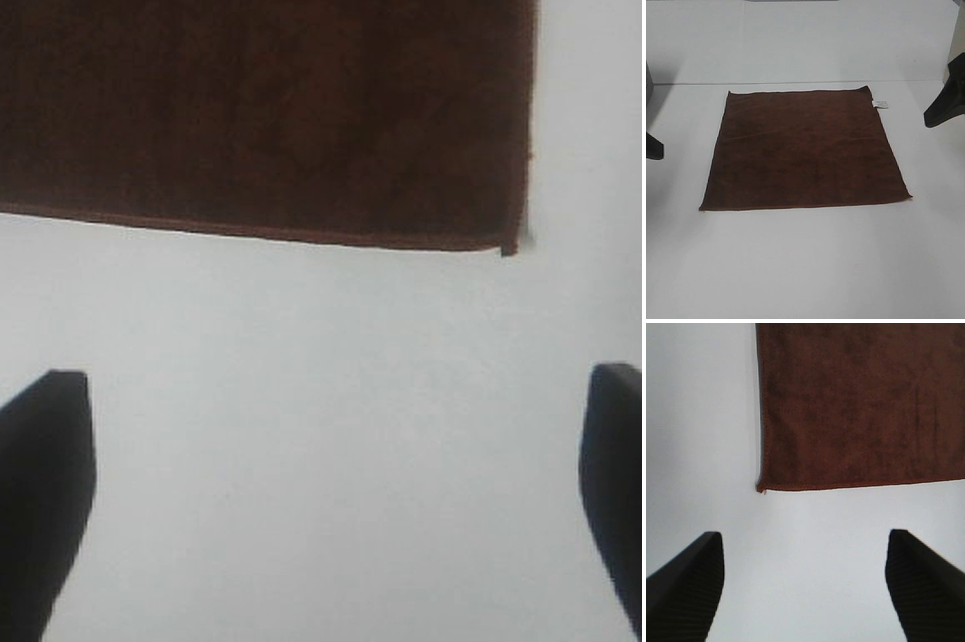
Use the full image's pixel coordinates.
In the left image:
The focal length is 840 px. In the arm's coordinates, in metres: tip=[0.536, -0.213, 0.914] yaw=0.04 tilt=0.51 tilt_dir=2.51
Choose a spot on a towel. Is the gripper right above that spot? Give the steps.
Towel: pixel (200, 24)
Where the gripper would land: (529, 282)
Error right in the picture: about -0.131 m
Error up in the picture: about 0.092 m
Picture right, in the arm's axes = (cos(yaw), sin(yaw)) = (cos(0.04), sin(0.04)) = (0.999, 0.040)
Picture up, in the arm's axes = (-sin(yaw), cos(yaw)) = (-0.040, 0.999)
Move = error right * picture right + error up * picture up = -0.131 * (0.999, 0.040) + 0.092 * (-0.040, 0.999) = (-0.135, 0.087) m
Goal = tip + move = (0.536, -0.213) + (-0.135, 0.087) = (0.401, -0.126) m
Distance to move = sqrt((-0.135)^2 + 0.087^2) = 0.161 m
Lined up (within 0.02 m)? 0.161 >= 0.02, so no
